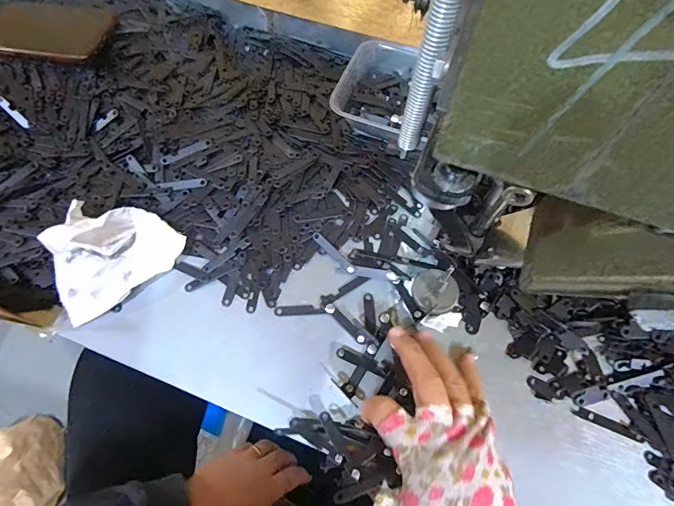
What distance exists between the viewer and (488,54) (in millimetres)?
109

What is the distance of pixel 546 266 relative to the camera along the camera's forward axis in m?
0.20

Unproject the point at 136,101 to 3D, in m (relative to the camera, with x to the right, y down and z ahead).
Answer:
(-0.210, -0.159, 0.429)

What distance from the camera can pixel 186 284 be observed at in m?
0.37

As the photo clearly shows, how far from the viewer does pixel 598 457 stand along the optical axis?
1.047 ft

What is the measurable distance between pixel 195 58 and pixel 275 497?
0.47 meters

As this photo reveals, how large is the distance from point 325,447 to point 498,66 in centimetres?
28.1

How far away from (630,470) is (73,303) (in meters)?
0.47

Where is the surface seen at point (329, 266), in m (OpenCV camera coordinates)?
(-0.007, 0.013, 0.378)

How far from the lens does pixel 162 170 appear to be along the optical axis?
0.40 metres

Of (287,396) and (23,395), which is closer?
(287,396)

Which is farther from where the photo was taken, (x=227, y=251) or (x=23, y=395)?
(x=23, y=395)

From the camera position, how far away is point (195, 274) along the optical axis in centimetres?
37.4

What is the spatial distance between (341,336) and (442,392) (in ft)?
0.33

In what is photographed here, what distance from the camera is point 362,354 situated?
345 mm

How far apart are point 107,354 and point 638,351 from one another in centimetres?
43.7

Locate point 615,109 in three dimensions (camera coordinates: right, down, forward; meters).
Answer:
(0.074, -0.038, 0.109)

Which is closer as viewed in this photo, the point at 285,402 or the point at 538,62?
the point at 538,62

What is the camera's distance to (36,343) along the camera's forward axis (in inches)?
45.98

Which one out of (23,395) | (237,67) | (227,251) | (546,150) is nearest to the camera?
(546,150)

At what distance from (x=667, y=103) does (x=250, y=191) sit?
33.6 centimetres

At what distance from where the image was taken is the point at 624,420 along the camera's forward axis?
327 mm

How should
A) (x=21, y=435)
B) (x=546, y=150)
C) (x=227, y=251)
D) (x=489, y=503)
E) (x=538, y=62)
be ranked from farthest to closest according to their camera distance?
(x=21, y=435) > (x=227, y=251) > (x=489, y=503) > (x=546, y=150) > (x=538, y=62)
